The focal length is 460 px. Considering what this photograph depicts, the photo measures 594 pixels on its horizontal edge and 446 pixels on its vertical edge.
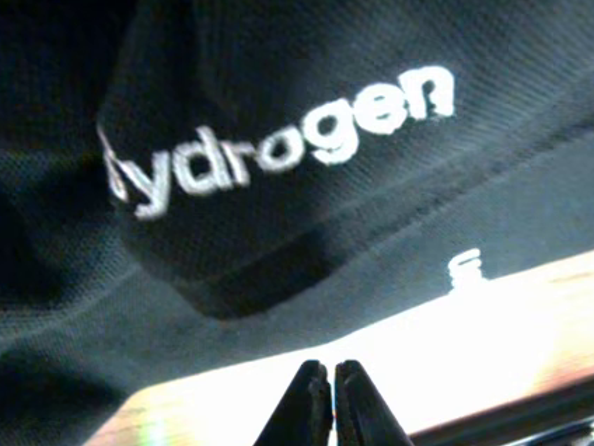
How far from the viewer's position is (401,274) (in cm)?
12.5

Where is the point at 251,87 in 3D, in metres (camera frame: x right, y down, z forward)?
(-0.006, -0.019, 0.065)

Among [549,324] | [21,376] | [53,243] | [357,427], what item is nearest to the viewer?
[357,427]

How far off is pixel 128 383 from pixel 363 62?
0.392ft

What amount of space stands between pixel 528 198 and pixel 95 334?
0.119 metres

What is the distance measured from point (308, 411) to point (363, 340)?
10.8 cm

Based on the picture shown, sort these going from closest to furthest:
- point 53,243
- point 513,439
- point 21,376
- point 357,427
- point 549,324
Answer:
1. point 357,427
2. point 53,243
3. point 21,376
4. point 549,324
5. point 513,439

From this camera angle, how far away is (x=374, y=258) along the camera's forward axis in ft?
0.392

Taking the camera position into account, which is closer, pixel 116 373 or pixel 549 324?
pixel 116 373

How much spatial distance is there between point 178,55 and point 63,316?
0.178 ft

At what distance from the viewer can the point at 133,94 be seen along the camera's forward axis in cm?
6.6

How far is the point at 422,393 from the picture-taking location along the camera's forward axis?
0.733ft

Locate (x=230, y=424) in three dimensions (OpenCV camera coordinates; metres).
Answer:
(-0.029, 0.088, 0.200)

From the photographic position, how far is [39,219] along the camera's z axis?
0.086m

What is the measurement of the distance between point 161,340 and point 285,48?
9.5cm

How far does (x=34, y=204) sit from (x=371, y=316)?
9.2cm

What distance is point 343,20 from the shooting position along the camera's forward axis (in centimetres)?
6.1

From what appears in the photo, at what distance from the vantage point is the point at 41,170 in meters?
0.084

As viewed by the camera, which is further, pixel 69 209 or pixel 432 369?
pixel 432 369

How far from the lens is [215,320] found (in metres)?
0.128

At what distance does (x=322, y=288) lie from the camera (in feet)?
0.408

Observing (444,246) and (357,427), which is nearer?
(357,427)

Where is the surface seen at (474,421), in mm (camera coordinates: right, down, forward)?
(106, 119, 263)
